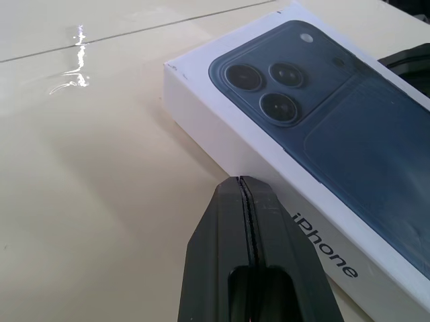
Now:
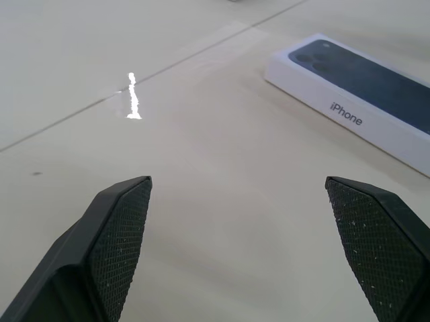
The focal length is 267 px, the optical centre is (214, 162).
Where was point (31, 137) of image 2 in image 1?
out of view
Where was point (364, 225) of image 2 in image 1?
on the gripper
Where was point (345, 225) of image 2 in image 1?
on the gripper
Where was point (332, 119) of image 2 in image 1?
hidden
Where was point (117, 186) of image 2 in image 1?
on the gripper
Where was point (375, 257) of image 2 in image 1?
on the gripper
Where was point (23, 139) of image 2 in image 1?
out of view
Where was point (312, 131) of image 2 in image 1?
hidden
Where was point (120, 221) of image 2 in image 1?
on the gripper
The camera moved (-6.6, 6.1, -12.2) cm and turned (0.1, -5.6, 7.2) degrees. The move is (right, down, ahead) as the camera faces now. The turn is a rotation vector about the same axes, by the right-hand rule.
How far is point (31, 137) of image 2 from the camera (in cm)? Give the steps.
Match in image 1: out of view, so can't triangulate
Estimated depth ≈ 19.8 cm
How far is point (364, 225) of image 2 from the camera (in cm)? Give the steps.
Match in image 1: it moves with the camera, so can't triangulate
Estimated depth ≈ 7.8 cm
